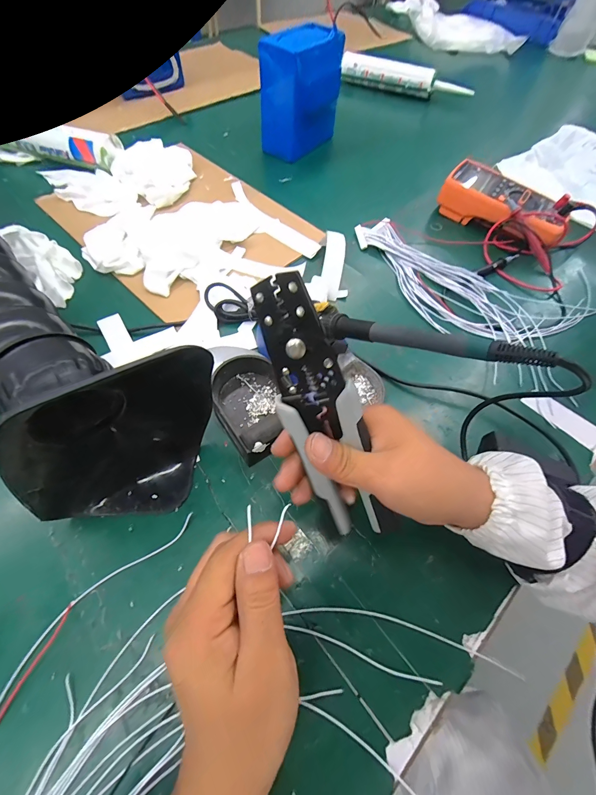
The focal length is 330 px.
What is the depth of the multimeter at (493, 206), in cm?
50.2
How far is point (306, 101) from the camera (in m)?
0.517
